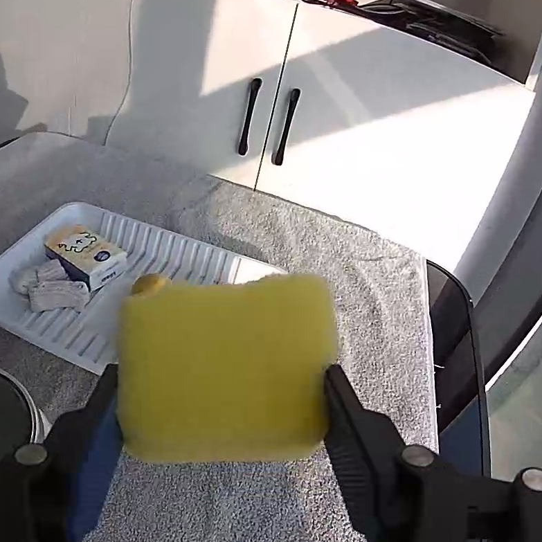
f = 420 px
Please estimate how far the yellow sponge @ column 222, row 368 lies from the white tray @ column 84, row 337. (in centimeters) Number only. 27.9
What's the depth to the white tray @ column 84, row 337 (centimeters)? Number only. 36.2
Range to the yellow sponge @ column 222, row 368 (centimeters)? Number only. 11.4
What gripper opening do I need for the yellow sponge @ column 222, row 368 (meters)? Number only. 0.058
